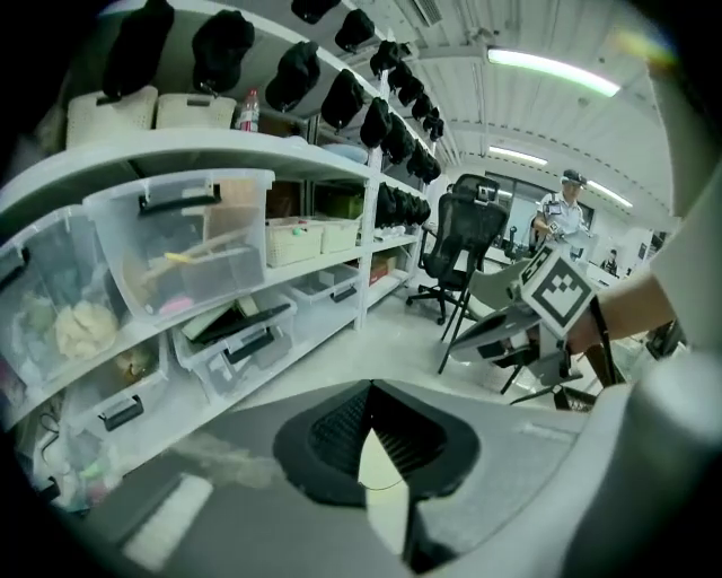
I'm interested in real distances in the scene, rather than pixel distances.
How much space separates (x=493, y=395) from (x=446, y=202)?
1.270 m

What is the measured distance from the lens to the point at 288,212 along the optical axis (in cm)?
111.7

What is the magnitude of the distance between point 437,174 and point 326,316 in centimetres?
146.1

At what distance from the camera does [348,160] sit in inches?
24.73

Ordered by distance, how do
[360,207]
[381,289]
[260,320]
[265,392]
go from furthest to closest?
[381,289], [360,207], [265,392], [260,320]

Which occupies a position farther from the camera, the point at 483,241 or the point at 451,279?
the point at 451,279

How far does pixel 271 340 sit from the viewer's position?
0.542m

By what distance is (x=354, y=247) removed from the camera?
0.923 m

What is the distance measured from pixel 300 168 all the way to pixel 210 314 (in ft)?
2.393

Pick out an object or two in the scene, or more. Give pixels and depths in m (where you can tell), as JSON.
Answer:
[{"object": "distant person", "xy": [561, 211]}, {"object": "shelving", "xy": [227, 150]}, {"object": "office chair", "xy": [465, 243], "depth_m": 1.077}]

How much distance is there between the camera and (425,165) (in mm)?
1068

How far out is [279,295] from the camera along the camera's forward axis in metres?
0.659

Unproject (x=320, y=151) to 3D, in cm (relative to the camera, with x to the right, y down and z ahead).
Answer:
(-16.2, -52.8, 51.5)

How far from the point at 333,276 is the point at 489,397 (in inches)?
49.14

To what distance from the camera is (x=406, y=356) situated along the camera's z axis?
1069 mm

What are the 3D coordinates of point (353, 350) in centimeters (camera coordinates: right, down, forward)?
(-7.1, 36.9, 107.0)

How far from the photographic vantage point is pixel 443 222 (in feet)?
3.561

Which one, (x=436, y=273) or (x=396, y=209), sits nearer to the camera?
(x=396, y=209)
